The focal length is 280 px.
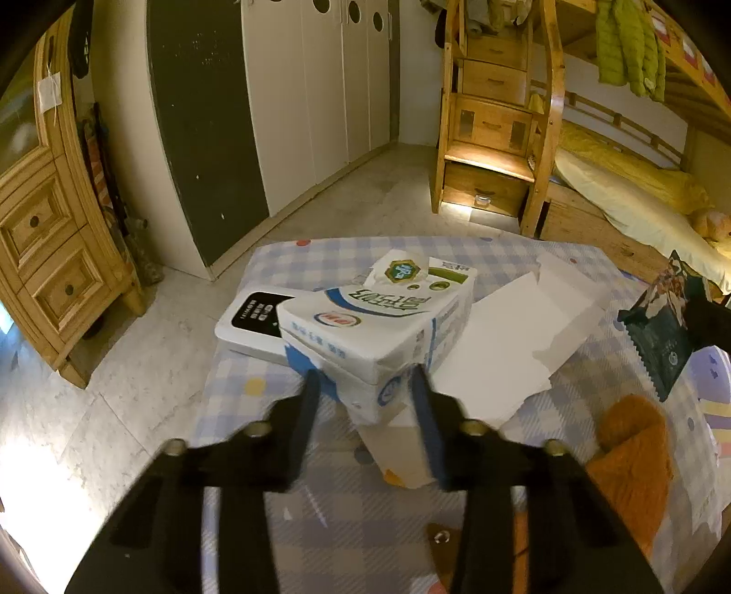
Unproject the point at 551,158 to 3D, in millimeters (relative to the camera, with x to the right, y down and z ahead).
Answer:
(732, -591, 807)

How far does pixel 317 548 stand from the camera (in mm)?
98

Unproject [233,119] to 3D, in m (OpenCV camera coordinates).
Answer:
(-0.438, -0.635, 0.711)

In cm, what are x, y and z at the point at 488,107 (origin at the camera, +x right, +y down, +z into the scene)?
(60.8, -99.3, 102.4)

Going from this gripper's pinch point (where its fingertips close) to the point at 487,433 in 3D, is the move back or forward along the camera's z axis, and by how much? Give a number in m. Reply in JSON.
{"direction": "back", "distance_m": 0.057}

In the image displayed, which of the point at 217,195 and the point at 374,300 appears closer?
the point at 374,300

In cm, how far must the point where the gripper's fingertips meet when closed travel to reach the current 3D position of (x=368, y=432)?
2.7

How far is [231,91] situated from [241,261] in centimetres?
63.7

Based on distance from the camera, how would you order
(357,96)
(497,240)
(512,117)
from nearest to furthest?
(497,240), (512,117), (357,96)

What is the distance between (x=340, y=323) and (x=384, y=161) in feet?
6.484

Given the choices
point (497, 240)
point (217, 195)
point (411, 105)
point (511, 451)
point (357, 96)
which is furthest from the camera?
point (411, 105)

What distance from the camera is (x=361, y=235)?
1.083 m

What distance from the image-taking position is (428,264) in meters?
0.176

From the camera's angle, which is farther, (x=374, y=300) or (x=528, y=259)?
(x=528, y=259)

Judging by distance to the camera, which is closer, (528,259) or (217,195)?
(528,259)

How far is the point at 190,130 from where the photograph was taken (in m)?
0.587

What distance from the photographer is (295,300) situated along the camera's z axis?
13.7 centimetres

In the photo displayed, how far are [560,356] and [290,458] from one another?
0.174 metres

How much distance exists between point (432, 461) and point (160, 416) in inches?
30.03

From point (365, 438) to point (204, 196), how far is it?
0.909 meters

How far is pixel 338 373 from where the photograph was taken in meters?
0.115

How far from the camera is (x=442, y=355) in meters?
0.153

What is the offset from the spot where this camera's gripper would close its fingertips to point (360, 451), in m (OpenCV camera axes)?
(-0.002, 0.040, 0.005)

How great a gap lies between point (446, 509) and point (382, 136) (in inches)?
89.81

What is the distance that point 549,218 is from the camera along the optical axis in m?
0.965

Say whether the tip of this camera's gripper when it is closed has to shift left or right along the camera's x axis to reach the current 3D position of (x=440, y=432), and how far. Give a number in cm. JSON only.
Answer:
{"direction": "right", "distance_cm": 2.3}

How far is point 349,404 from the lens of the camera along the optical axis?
0.390 ft
